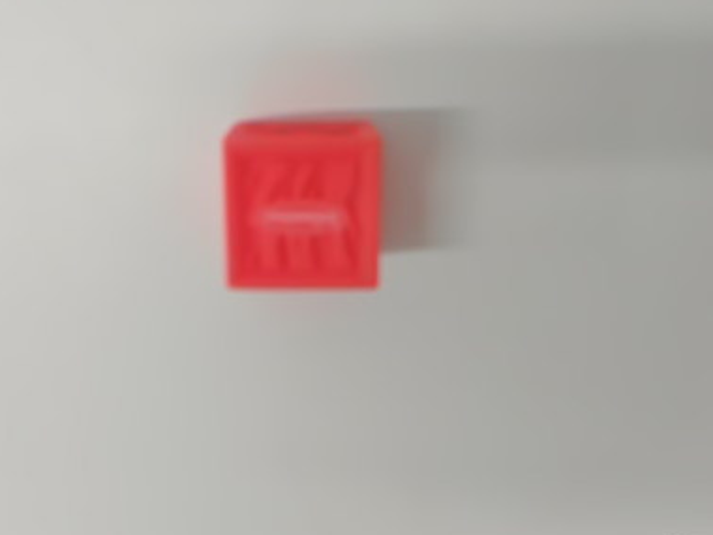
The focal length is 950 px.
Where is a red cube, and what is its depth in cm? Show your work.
Location: (301, 179)
Endpoints: (227, 205), (379, 205)
Size in the image = 379 − 227 = 152 px
Physical size ≈ 5.2 cm
Depth = focal length × physical size / size in the image = 950 × 5.2 / 152 = 32.5 cm
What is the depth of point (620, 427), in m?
0.401
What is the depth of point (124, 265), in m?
0.384
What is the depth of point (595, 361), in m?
0.393
